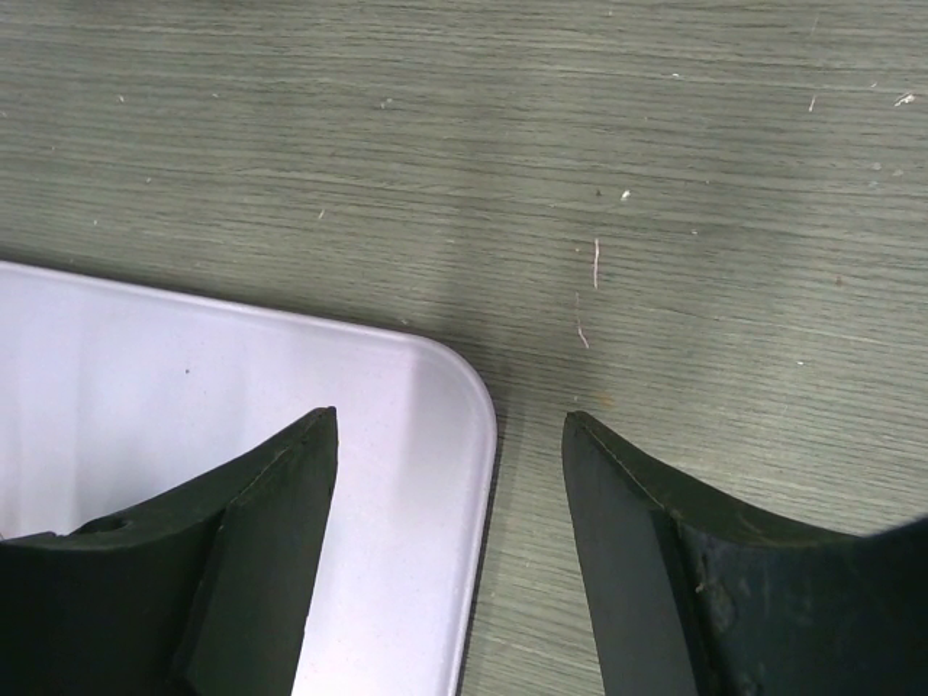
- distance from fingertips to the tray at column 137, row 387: 6.6 inches
